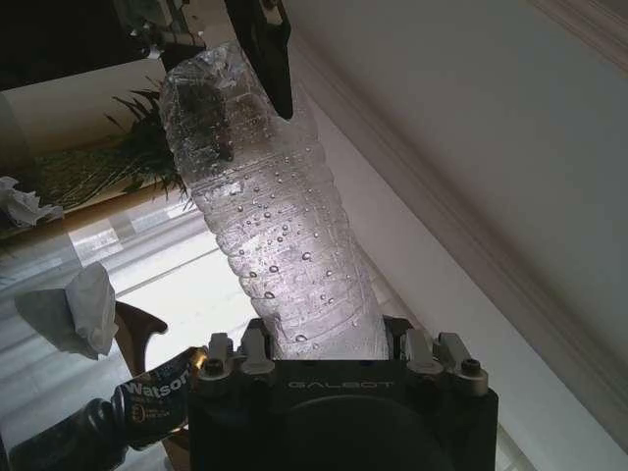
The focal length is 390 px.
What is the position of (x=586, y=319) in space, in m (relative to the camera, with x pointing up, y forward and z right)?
(-0.365, 1.704, 1.234)

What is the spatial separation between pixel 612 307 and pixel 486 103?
100.6 centimetres

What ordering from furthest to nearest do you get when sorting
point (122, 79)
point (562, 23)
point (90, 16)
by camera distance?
point (122, 79)
point (90, 16)
point (562, 23)

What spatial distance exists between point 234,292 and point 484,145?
1683 millimetres

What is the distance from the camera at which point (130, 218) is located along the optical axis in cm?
267.3

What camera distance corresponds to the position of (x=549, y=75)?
1376 millimetres

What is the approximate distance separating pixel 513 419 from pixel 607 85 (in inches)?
66.94

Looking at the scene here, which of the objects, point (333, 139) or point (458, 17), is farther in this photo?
point (333, 139)

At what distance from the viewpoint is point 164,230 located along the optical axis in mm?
2662

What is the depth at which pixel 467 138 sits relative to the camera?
71.33 inches

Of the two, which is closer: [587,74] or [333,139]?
[587,74]

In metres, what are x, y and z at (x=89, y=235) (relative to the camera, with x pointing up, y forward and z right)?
(0.013, 2.551, -1.480)

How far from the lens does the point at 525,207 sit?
1.72 meters

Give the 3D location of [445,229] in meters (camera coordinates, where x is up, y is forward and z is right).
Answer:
(0.045, 1.965, 0.693)

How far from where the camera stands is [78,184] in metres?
1.94

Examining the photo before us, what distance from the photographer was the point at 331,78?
7.830ft

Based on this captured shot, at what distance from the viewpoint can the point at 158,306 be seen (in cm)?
236.6

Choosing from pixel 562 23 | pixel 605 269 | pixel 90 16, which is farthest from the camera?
pixel 90 16

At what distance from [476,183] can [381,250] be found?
2.519 feet

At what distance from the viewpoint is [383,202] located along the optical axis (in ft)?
7.19

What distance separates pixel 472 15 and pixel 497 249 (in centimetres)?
106.7

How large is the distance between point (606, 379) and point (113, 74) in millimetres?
3151
